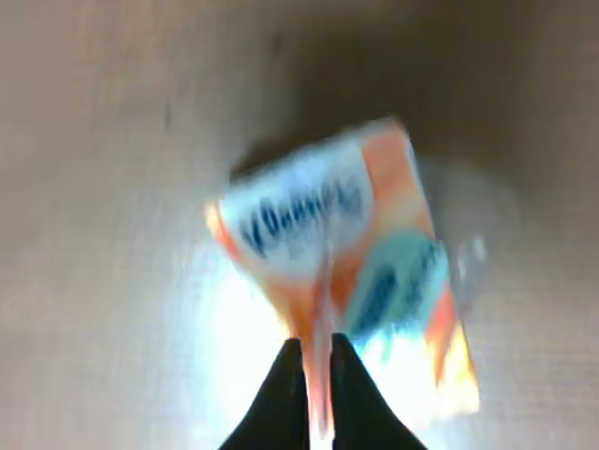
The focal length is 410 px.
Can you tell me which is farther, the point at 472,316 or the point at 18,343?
the point at 18,343

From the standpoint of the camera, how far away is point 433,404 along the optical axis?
11.7 centimetres

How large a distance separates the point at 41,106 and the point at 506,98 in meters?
0.139

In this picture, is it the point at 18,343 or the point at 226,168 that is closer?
the point at 226,168

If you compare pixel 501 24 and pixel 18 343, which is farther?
pixel 18 343

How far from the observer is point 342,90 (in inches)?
4.54

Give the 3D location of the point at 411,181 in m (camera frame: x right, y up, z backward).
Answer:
(0.031, 0.012, -0.111)

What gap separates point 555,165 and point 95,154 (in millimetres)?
139

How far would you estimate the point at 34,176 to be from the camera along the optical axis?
0.132 meters

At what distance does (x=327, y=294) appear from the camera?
99 millimetres

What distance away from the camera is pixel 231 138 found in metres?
0.122

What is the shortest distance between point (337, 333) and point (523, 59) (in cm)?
8.9

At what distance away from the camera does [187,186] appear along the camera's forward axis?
127 mm

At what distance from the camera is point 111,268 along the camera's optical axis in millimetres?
137

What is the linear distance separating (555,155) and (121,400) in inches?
6.54

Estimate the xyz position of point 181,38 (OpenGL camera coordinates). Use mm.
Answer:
(-34, 54, -117)

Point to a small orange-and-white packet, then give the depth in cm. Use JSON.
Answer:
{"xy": [335, 250], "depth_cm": 9.9}

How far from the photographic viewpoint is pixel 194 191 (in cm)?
12.7
